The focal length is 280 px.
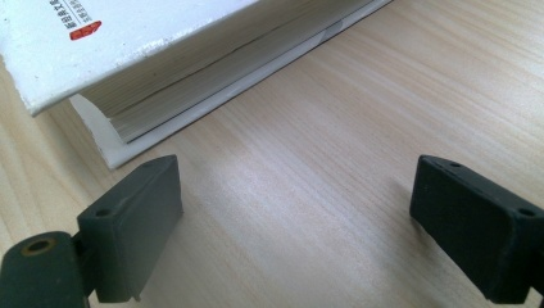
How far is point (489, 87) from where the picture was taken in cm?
13.0

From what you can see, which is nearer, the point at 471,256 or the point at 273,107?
the point at 471,256

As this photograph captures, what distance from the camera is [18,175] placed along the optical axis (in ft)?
0.36

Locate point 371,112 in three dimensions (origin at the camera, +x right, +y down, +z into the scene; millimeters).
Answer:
(44, -18, 123)

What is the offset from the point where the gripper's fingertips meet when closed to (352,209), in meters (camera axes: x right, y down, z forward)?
(0.021, 0.014, -0.010)

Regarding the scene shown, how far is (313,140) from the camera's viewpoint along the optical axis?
0.382 feet

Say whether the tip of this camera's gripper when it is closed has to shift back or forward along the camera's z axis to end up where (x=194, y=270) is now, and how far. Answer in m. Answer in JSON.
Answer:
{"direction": "back", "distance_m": 0.020}

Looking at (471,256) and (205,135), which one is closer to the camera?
(471,256)

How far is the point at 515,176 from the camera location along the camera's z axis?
0.358 ft

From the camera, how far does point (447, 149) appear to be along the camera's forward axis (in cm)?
11.5

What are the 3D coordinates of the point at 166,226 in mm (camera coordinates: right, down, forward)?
(-30, 21, 80)

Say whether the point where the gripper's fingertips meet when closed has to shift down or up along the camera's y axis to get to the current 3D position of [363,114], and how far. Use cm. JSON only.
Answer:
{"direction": "up", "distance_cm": 2.4}

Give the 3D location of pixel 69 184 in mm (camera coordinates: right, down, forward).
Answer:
(-78, 12, 107)

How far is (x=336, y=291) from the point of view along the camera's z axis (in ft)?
0.29

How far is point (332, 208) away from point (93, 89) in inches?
3.41

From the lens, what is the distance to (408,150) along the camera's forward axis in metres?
0.11

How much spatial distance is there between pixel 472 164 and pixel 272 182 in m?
0.08

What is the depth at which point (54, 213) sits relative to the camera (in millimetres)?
101

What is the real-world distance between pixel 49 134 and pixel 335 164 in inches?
4.75

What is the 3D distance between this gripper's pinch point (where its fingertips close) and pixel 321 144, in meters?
0.02

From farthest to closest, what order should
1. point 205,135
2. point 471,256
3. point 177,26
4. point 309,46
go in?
point 309,46 > point 205,135 > point 177,26 > point 471,256

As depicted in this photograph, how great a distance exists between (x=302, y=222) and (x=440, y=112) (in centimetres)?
8.1

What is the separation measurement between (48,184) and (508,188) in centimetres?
17.8

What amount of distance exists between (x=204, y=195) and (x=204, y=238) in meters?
0.02

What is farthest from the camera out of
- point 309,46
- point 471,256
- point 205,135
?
point 309,46

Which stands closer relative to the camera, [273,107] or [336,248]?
[336,248]

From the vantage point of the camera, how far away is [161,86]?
10.2 centimetres
